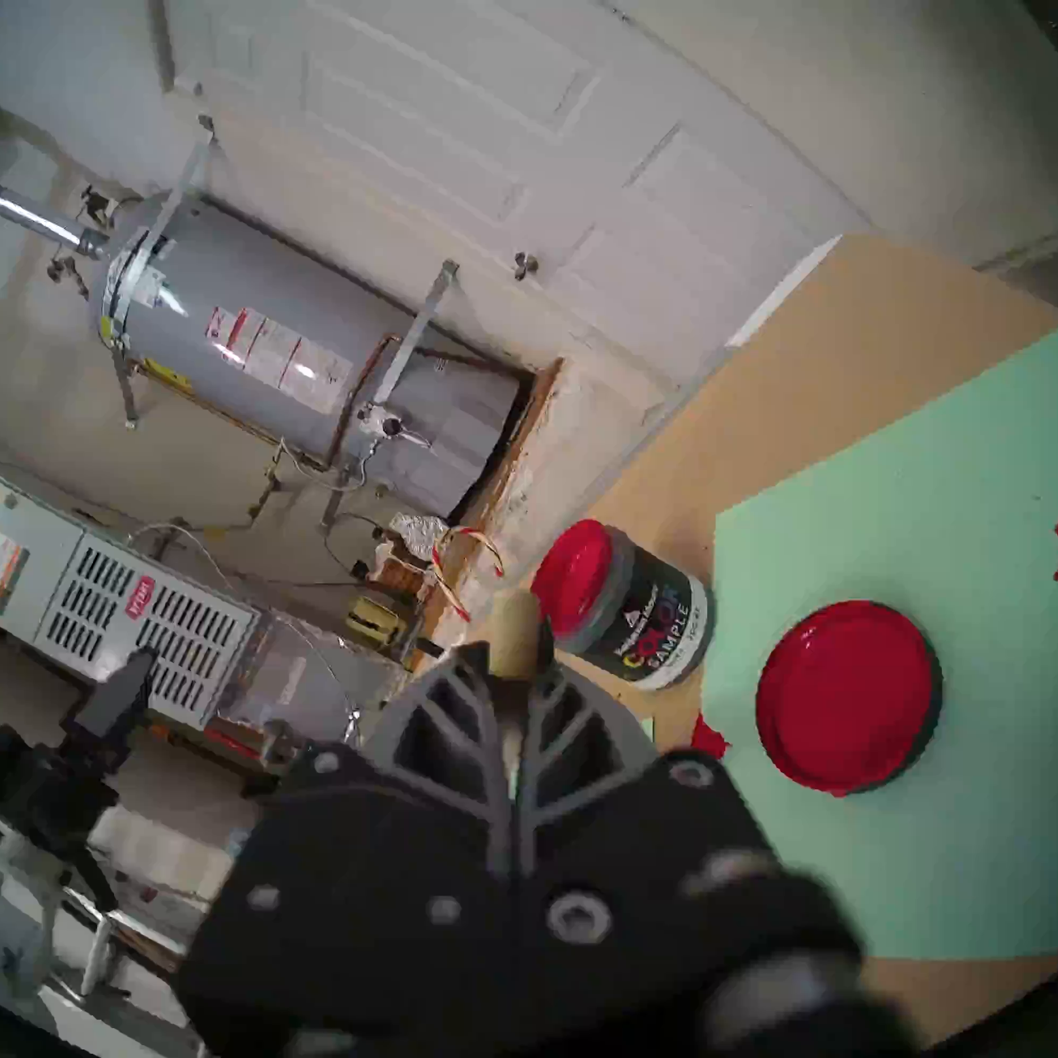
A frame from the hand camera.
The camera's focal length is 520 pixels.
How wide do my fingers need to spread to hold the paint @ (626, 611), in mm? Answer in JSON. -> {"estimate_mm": 63}
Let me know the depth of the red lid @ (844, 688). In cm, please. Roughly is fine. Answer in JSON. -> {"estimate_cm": 18}
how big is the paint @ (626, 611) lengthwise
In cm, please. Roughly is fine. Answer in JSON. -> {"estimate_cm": 10}
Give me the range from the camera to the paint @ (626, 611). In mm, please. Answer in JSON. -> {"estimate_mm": 248}
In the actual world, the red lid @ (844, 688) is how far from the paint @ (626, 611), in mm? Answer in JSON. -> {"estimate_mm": 98}
